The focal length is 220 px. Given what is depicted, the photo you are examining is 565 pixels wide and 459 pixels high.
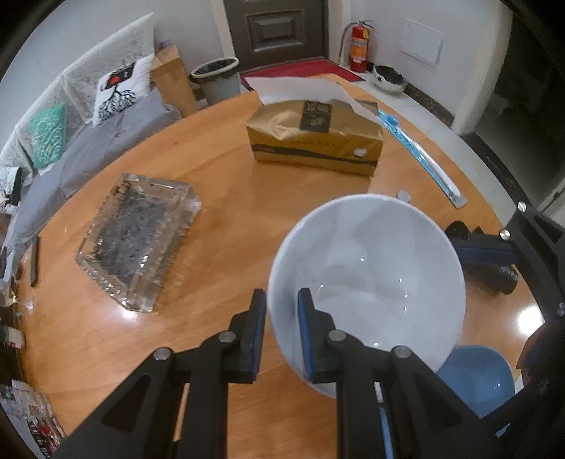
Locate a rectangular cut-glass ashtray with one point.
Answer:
(141, 239)

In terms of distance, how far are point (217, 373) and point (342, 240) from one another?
0.347ft

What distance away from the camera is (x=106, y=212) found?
0.753 feet

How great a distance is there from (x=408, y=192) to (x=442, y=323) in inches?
7.43

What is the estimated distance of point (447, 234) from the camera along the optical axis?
0.649ft

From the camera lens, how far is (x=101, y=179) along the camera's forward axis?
1.045 feet

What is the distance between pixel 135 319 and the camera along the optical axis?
0.651 ft

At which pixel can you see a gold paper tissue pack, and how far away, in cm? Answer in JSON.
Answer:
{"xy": [314, 141], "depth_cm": 21.9}

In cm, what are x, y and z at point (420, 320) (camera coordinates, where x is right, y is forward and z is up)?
(9.3, 11.6, -5.4)

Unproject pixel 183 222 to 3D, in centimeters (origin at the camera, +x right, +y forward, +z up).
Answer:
(-10.9, 22.3, 1.8)

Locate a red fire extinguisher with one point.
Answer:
(358,48)

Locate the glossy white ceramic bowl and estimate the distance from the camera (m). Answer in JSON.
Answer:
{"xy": [367, 278], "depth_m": 0.143}

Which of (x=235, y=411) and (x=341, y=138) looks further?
(x=341, y=138)

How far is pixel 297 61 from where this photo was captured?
1.431m

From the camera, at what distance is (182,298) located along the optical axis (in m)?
0.206

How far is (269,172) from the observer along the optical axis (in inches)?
10.55

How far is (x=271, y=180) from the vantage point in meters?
0.261

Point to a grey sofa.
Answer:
(95, 148)

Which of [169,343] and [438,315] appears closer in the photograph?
[438,315]

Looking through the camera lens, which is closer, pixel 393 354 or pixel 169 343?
pixel 393 354

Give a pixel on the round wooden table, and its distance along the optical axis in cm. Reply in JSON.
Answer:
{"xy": [219, 197], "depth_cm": 25.8}

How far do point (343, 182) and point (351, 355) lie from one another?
0.221 metres

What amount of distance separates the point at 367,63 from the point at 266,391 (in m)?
2.030
